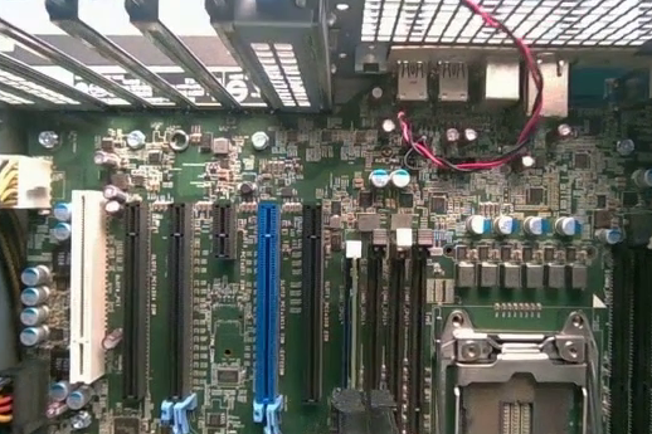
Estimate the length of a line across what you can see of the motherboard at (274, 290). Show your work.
Real size ≈ 27.7 cm
Edge pixels: (24, 299), (620, 278)
Size in pixels = sqrt((620 - 24)^2 + (299 - 278)^2) = 596 px
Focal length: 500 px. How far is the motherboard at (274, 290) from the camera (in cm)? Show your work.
Depth = focal length * real size / size in pixels = 500 * 27.7 / 596 = 23.2 cm
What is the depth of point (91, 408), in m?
0.23
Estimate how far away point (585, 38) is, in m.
0.19
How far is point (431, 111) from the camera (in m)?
0.23
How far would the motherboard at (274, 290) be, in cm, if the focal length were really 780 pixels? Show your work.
Depth = focal length * real size / size in pixels = 780 * 27.7 / 596 = 36.3 cm
